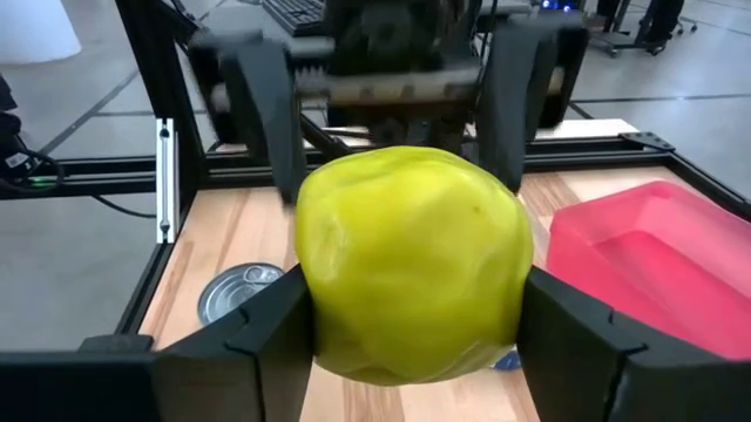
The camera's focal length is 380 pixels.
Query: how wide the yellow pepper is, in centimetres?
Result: The yellow pepper: about 5.2 cm.
